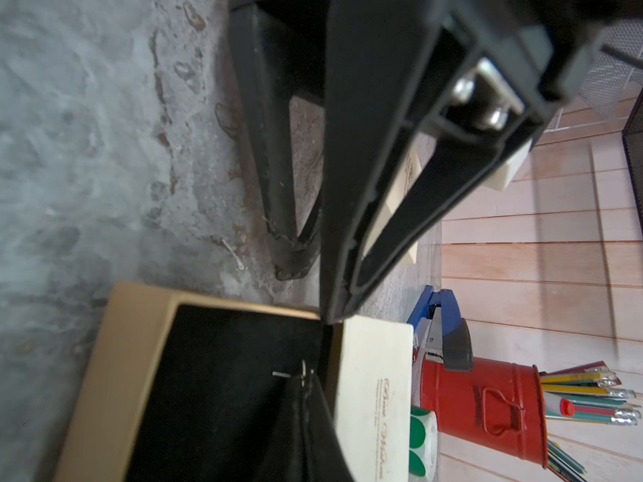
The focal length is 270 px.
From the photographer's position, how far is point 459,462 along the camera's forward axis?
45.9cm

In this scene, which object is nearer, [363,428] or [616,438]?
[363,428]

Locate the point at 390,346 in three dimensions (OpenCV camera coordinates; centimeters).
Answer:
(3.4, 4.9, 13.7)

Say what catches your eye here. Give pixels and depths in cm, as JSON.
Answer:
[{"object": "small silver earring", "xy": [281, 374], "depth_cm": 9.1}]

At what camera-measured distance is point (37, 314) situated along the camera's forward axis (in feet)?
0.184

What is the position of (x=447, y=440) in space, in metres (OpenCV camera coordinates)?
(0.211, 0.313, 0.472)

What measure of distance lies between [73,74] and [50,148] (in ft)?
0.063

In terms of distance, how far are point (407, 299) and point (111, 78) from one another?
0.304 meters

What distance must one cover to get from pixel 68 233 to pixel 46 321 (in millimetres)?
19

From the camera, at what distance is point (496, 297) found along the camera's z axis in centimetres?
50.9

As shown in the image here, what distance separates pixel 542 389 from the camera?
0.972 feet

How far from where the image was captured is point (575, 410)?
0.979ft

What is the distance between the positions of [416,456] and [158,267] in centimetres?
27.5

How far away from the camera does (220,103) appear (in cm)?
10.1

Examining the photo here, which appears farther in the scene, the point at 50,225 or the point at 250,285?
the point at 250,285

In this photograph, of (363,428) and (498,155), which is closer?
(498,155)

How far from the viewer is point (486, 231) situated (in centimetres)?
54.8

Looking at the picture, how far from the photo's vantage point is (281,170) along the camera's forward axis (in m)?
0.086
